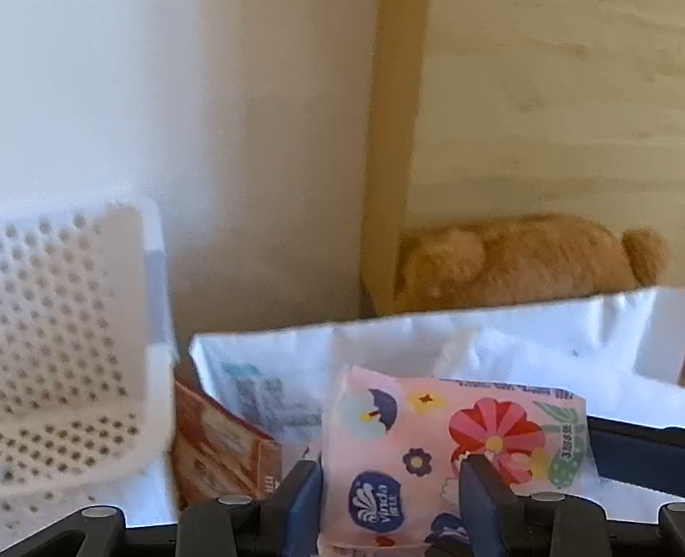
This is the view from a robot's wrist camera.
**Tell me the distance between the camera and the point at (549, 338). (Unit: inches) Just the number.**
11.5

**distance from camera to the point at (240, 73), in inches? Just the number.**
13.1

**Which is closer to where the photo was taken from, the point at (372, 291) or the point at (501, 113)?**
point at (501, 113)

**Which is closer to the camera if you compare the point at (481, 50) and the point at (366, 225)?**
point at (481, 50)

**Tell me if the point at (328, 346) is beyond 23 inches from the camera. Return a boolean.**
false

